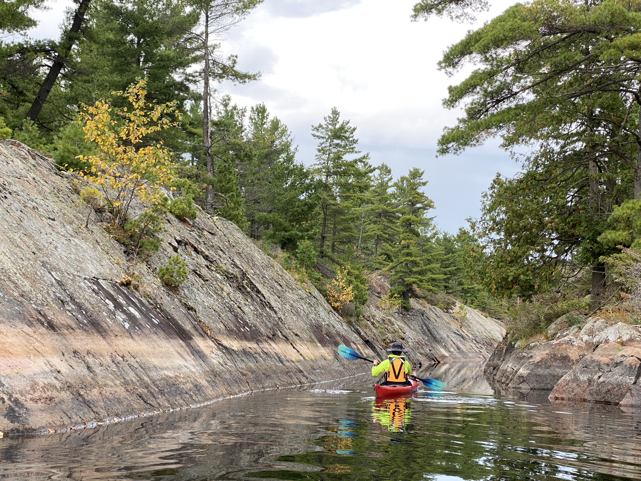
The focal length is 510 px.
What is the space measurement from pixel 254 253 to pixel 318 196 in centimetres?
1314

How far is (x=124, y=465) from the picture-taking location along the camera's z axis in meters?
4.88

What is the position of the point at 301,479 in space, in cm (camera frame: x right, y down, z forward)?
(-17, 213, 452)

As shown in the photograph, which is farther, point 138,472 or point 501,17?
point 501,17

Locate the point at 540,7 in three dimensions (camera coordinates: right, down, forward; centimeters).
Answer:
(679, -721, 1563)

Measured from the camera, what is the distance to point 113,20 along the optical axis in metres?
30.3

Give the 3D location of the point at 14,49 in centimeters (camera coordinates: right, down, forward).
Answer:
(-1311, -818, 2162)

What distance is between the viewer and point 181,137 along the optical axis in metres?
30.2

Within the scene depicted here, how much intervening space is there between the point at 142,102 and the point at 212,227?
7891 mm

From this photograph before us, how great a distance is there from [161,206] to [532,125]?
13470mm

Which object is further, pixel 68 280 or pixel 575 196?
pixel 575 196

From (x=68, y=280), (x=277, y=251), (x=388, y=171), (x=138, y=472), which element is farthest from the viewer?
(x=388, y=171)

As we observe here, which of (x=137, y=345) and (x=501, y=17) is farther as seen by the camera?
(x=501, y=17)

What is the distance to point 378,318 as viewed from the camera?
3997 cm

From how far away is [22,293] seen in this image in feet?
27.1

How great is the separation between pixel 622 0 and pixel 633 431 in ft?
44.6

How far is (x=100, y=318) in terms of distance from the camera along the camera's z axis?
31.1ft

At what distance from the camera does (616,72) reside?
57.4ft

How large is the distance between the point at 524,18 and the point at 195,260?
13.1 metres

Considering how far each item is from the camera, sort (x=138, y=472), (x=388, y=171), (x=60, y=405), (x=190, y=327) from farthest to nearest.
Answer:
(x=388, y=171) → (x=190, y=327) → (x=60, y=405) → (x=138, y=472)

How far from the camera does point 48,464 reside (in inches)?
190

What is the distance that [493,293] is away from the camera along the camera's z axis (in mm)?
21312

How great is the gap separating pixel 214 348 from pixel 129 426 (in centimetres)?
566
